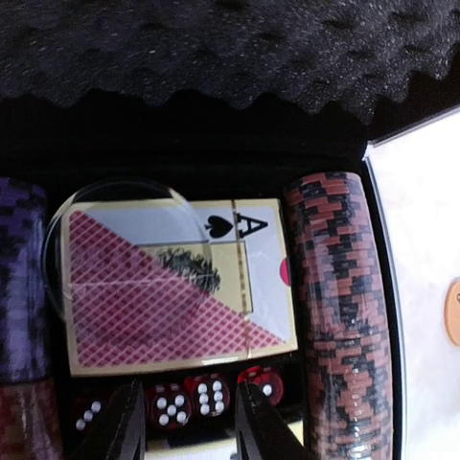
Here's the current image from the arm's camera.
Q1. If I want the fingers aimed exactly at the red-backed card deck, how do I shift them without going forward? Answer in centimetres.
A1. left 0.9 / up 1.3

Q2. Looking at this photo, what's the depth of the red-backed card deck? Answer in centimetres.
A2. 12.1

